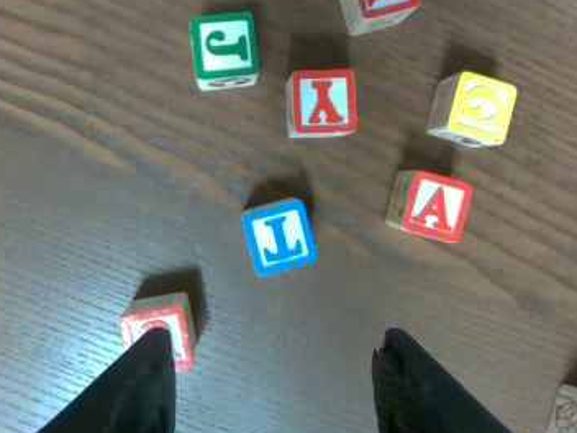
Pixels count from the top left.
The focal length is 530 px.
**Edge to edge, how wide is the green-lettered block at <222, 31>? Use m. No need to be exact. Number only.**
0.03

